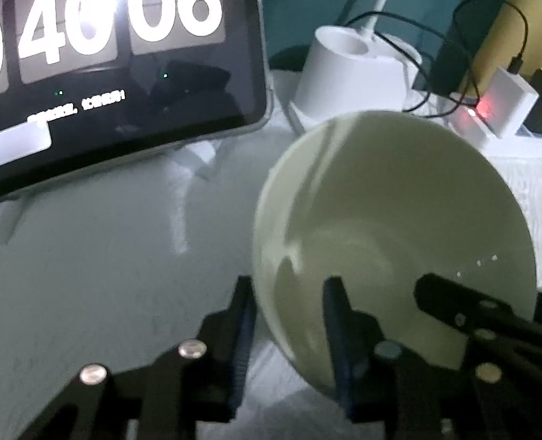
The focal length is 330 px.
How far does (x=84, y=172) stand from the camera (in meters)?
0.171

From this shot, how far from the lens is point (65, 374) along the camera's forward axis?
119mm

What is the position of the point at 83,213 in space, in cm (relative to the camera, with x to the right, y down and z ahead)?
(-10.8, -0.3, 16.9)

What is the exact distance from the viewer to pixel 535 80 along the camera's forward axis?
246 millimetres

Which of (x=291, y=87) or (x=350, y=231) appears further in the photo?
(x=291, y=87)

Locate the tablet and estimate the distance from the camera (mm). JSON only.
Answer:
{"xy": [84, 51], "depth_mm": 144}

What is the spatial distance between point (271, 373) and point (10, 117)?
7.48 inches

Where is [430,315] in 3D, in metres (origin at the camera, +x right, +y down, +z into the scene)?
(0.071, 0.044, 0.133)

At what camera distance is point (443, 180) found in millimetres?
143

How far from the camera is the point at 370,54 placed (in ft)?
0.656

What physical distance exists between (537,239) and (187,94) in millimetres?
291

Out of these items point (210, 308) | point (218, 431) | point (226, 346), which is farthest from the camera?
point (210, 308)

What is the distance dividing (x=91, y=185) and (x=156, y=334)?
10.1 centimetres

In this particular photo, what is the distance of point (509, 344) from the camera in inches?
2.70

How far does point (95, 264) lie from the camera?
0.154m

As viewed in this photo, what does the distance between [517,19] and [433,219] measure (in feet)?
0.832

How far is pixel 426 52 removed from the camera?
10.82 inches

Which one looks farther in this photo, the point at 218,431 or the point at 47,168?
the point at 47,168
